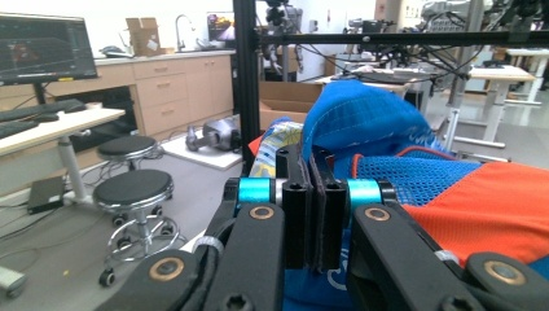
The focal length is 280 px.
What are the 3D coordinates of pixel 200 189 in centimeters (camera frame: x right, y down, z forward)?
(-52.8, 24.3, 198.9)

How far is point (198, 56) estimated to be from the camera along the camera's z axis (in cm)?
313.9

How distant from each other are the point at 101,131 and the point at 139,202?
5.576ft

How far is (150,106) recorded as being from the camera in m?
2.75

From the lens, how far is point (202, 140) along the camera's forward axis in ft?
8.37

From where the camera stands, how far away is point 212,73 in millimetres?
3369

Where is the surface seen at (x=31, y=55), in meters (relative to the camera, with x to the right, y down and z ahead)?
(-1.214, -0.501, 1.394)

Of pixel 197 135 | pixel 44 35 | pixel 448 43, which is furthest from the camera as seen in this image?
pixel 197 135

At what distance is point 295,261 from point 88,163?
2.79 meters

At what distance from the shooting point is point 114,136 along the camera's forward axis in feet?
8.34

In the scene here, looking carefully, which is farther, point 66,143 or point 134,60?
point 134,60

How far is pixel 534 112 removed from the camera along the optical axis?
367.7 cm

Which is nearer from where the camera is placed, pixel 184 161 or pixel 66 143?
pixel 66 143

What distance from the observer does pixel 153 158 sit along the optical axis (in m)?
2.50

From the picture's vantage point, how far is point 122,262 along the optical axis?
1.30 metres

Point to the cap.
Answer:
(356, 121)

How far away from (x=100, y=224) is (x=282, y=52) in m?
2.91

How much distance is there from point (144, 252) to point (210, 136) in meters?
1.34
